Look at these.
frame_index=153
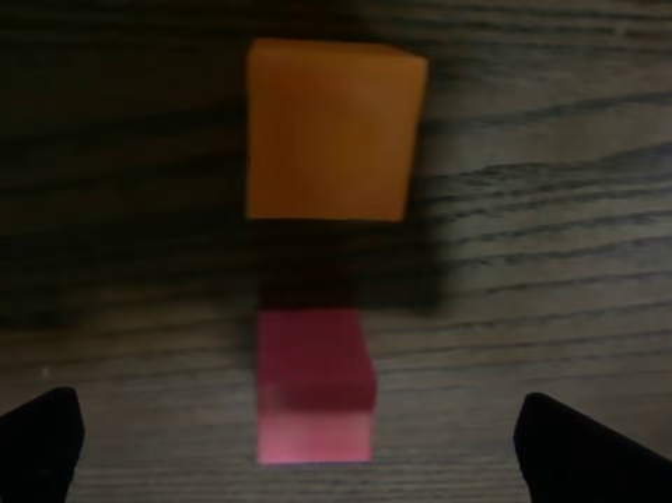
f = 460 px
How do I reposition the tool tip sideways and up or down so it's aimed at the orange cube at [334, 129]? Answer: 6 mm right, then 61 mm up.
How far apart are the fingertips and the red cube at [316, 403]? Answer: 8 mm.
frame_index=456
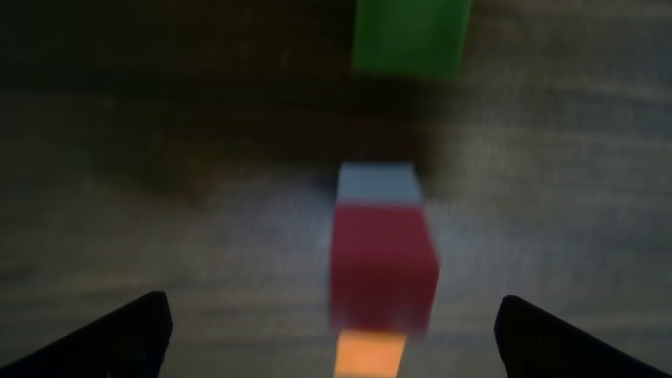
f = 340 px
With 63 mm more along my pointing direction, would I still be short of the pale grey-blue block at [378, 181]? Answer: No.
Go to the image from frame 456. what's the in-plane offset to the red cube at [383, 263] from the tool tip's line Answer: 13 mm right, then 26 mm up.
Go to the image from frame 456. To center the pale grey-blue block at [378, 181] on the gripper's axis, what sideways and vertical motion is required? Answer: 14 mm right, then 28 mm up.
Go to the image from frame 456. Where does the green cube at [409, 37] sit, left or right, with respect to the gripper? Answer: Right.
